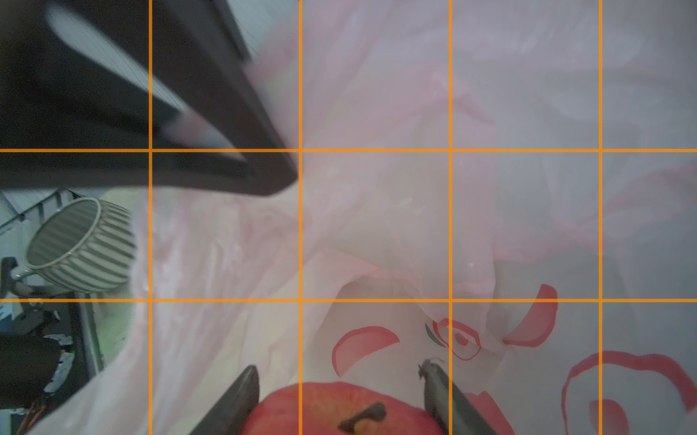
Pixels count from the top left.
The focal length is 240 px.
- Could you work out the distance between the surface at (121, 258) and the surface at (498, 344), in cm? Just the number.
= 39.8
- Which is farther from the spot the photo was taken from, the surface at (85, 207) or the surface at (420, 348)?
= surface at (85, 207)
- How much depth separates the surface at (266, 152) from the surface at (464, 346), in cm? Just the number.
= 14.5
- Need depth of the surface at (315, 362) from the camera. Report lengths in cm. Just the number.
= 22.7
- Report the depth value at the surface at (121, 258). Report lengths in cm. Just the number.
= 27.7
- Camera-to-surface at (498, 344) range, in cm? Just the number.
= 21.0
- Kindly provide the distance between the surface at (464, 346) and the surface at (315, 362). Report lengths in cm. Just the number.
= 13.5
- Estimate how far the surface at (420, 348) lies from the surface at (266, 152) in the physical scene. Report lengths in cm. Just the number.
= 21.4
